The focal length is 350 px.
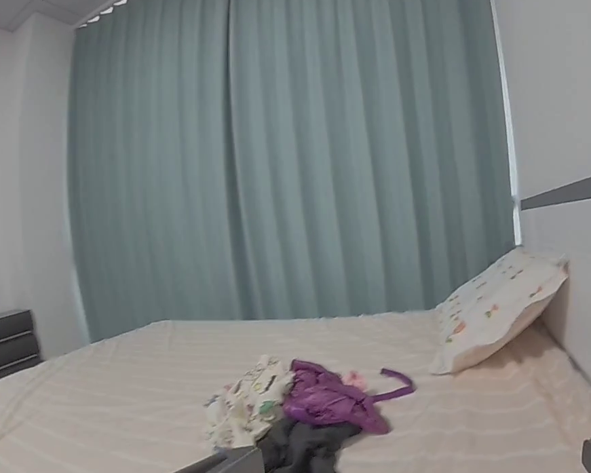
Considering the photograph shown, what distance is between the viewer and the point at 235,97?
2.211m

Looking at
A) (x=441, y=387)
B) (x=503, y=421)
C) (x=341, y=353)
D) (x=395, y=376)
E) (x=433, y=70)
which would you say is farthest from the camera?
(x=433, y=70)

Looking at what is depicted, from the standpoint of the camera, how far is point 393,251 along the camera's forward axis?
183.0cm

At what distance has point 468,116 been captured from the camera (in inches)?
64.18

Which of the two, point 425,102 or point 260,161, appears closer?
point 425,102

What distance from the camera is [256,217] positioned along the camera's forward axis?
2.177m

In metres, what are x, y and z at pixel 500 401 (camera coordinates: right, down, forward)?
(0.404, 0.341, 0.585)

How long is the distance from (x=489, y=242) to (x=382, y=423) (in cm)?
135.9

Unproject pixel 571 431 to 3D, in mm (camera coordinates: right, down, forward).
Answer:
(447, 333, 411)

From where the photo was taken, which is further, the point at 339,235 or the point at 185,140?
the point at 185,140

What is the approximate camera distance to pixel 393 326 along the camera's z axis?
51.15 inches

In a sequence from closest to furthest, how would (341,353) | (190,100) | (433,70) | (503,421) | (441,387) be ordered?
(503,421) → (441,387) → (341,353) → (433,70) → (190,100)

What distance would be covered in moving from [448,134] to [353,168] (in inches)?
21.24

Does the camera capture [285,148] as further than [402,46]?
Yes

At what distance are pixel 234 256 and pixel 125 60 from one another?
1836 millimetres

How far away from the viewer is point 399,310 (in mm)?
1827

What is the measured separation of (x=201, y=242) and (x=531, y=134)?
1.990 meters

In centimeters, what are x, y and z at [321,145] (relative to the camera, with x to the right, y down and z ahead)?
(13.4, -50.6, 197.6)

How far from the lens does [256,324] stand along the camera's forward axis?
68.13 inches

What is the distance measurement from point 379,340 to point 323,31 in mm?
1757

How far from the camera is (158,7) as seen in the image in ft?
8.251

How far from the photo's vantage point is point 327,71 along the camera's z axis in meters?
1.952

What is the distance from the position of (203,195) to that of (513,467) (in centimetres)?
223.7
